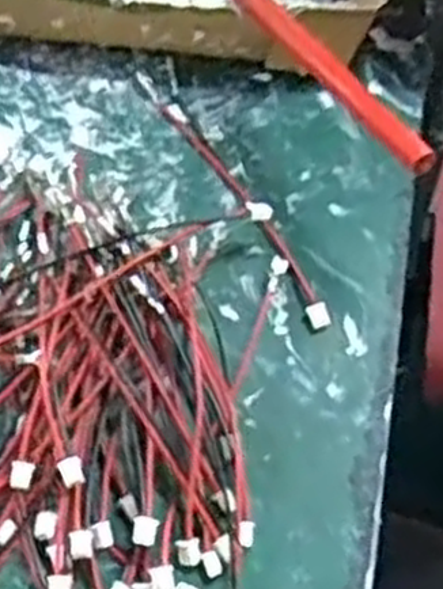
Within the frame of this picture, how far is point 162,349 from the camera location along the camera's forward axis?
0.37 m

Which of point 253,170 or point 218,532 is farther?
point 253,170

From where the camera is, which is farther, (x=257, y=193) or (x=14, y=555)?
(x=257, y=193)

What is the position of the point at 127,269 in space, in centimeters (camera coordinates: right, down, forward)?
(-3.4, -0.9, 37.2)

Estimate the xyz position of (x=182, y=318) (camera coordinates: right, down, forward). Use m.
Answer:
(-0.014, 0.009, 0.374)

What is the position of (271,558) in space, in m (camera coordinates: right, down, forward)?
(0.017, 0.091, 0.346)

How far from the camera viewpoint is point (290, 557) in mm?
346

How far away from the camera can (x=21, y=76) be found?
1.452 feet

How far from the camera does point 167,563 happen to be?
1.098 ft

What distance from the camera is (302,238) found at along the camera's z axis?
0.41m

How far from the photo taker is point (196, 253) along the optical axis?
397 millimetres

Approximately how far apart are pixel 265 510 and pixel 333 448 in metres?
0.03

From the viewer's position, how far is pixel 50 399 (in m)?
0.34

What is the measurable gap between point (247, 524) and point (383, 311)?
100 mm

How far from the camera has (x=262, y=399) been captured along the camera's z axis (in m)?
0.37

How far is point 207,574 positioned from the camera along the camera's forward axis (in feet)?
1.12

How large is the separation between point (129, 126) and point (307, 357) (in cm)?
12.5

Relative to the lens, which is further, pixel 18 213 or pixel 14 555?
pixel 18 213

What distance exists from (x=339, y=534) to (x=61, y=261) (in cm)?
14.1

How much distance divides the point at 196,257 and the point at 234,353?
0.137 ft

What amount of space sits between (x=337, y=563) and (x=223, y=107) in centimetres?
19.6
